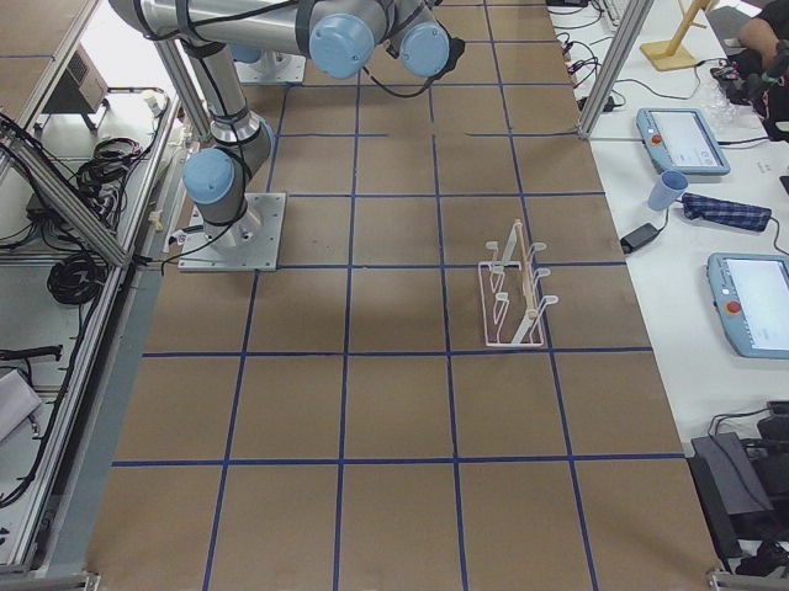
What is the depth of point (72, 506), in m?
1.64
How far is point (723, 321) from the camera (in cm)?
115.6
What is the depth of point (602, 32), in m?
1.81
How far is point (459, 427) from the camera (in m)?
0.98
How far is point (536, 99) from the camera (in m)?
1.50
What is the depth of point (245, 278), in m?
1.17
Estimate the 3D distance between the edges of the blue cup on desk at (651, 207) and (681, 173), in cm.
12.4
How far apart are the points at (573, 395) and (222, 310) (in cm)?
84.8
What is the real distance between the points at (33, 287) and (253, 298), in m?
1.39
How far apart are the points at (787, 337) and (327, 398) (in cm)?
113.8
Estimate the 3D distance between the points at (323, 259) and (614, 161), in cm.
98.9
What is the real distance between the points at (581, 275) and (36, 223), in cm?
227.2
